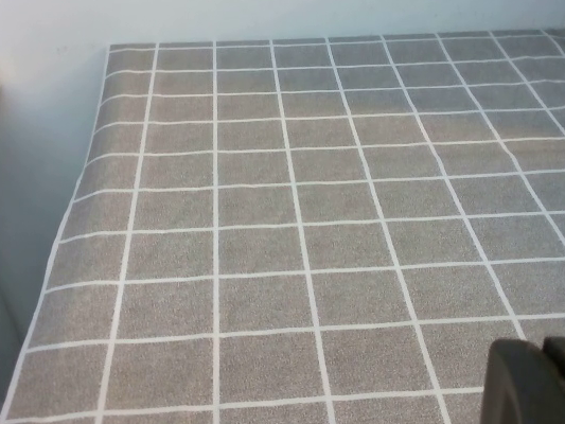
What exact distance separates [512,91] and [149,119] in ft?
0.909

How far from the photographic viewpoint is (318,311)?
1.050 ft

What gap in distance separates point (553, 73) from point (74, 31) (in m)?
0.397

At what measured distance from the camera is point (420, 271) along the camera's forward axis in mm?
342

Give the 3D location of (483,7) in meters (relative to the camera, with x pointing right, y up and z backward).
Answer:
(0.178, 0.181, -0.573)

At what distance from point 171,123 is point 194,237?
0.130 metres

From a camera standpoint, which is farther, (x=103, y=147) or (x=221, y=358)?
(x=103, y=147)

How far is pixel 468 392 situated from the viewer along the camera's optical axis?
0.923 feet

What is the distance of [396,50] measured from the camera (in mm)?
557

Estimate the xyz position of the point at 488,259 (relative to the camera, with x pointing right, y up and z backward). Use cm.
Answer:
(11.2, -2.6, -34.9)

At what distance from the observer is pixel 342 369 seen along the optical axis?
11.48 inches

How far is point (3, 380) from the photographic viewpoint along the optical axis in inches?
26.16

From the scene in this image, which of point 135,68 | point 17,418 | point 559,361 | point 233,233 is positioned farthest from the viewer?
point 135,68

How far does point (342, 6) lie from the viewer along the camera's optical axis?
0.560 meters

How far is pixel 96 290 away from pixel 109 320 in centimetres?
2.3

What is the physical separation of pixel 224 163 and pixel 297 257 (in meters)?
0.103

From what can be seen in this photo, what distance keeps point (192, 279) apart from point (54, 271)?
7.3 cm

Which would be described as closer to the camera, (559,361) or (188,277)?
(559,361)

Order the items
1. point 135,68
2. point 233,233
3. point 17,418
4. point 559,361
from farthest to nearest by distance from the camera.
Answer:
point 135,68 > point 233,233 > point 17,418 > point 559,361

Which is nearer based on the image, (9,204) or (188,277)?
(188,277)

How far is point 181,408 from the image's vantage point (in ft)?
0.899

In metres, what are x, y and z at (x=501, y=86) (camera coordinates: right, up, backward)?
(0.172, 0.098, -0.506)

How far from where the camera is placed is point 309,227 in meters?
0.373
